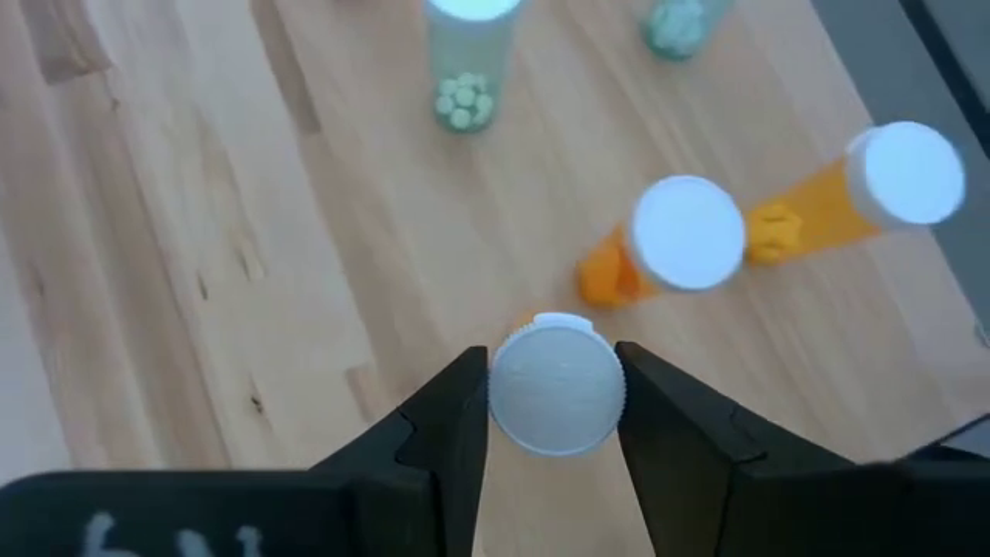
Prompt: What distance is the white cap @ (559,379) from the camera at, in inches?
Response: About 3.7 inches

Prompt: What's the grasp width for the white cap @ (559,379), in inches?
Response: About 1.0 inches

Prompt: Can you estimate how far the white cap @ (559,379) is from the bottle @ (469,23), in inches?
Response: About 3.2 inches

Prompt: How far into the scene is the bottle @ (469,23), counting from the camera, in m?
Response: About 0.115 meters

